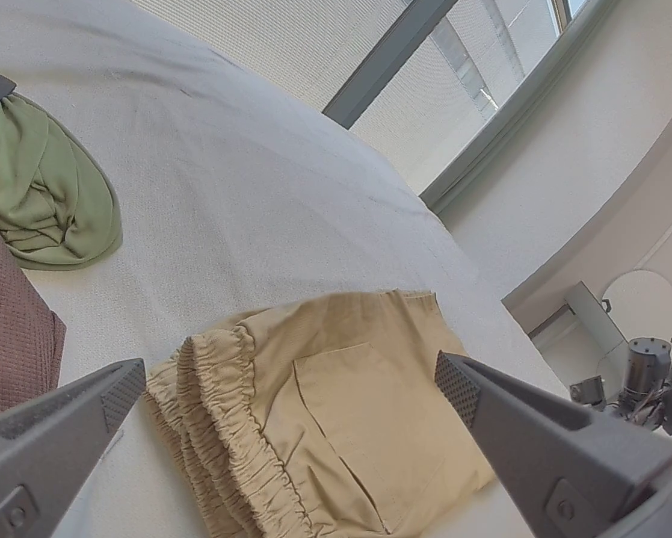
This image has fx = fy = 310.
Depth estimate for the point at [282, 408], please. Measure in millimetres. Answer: 171
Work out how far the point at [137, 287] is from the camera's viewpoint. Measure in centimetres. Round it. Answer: 19
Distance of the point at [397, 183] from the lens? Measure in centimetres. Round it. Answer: 126
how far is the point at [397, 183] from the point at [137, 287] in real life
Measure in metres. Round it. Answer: 1.20
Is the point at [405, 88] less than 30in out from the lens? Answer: no
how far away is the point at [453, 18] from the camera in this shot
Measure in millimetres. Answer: 1211
